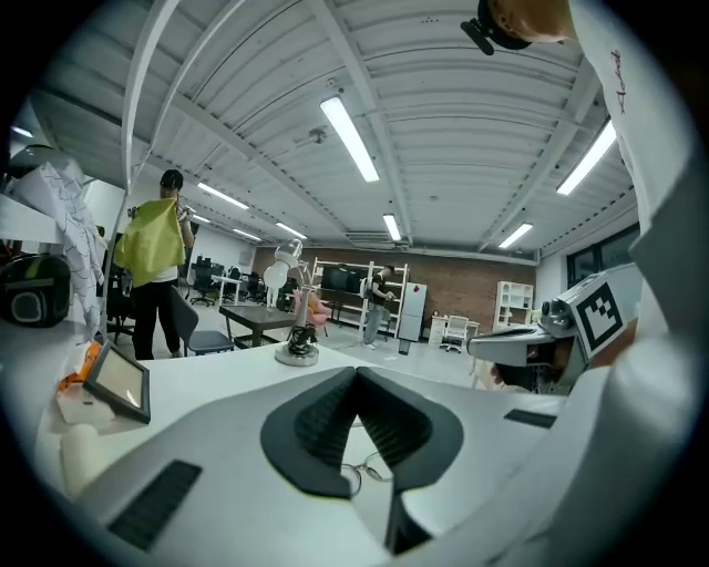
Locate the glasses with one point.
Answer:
(362, 471)

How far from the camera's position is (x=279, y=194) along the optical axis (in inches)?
129.34

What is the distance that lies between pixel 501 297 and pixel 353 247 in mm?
4573

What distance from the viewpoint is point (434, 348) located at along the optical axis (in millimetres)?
3534

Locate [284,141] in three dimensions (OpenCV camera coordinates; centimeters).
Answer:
(-94.4, -194.7, 183.1)

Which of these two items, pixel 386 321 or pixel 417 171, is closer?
pixel 417 171

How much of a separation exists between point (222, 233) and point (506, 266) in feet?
28.811

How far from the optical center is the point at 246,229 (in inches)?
184.48

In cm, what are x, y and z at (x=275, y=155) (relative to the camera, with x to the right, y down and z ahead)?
(-119.9, -196.2, 212.0)

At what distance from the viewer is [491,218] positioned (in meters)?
2.680

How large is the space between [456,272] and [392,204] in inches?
110.21

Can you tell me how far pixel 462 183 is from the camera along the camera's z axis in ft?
6.754

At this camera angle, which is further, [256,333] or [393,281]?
[393,281]

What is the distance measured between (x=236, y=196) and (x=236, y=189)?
0.362 m

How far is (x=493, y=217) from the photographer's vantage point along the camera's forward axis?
2.619 meters

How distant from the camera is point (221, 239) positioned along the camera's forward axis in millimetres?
4528

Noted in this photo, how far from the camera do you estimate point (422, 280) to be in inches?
181.43

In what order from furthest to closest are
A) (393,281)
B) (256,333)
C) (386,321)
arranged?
(393,281)
(386,321)
(256,333)
